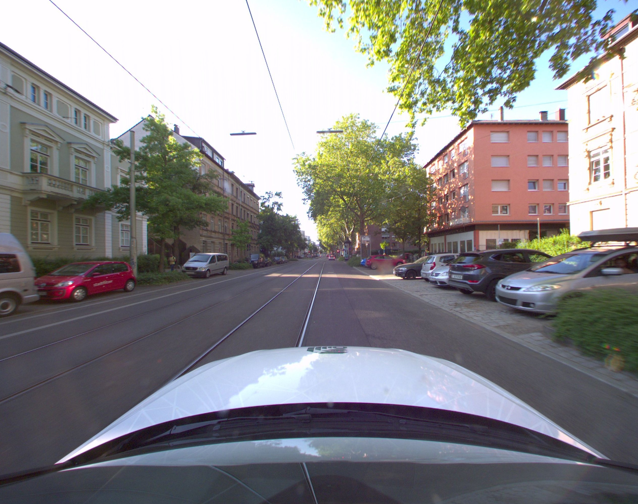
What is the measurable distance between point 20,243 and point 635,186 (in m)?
27.1

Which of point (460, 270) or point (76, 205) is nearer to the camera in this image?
point (460, 270)

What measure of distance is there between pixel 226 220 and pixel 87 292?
31191 mm

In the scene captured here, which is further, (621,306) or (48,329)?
(48,329)

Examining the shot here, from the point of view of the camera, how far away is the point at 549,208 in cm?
2824

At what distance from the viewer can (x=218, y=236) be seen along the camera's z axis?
36.6m

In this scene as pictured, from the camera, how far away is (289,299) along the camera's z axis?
856cm

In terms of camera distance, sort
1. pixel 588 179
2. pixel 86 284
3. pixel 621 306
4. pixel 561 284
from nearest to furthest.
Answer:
pixel 621 306, pixel 561 284, pixel 86 284, pixel 588 179

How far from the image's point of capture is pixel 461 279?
8.13 m

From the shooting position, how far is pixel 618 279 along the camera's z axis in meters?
5.06

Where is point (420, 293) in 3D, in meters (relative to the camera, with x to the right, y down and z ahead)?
(4.06, 1.64, 9.72)

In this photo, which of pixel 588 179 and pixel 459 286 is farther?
pixel 588 179

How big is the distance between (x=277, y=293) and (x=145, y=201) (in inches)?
500

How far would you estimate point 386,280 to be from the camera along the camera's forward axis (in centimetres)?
1497

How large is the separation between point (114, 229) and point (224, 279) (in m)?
9.92

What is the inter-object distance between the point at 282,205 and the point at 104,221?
32.0 meters

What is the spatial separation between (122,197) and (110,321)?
1093 centimetres

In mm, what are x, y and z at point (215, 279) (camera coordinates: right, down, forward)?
(-7350, 1925, 17625)

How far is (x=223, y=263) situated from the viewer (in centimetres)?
2156

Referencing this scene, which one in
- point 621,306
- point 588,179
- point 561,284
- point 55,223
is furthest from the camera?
point 588,179

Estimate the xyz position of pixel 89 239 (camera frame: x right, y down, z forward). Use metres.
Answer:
(-15.37, -0.85, 16.82)

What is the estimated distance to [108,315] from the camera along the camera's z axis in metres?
6.74

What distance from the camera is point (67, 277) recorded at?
373 inches
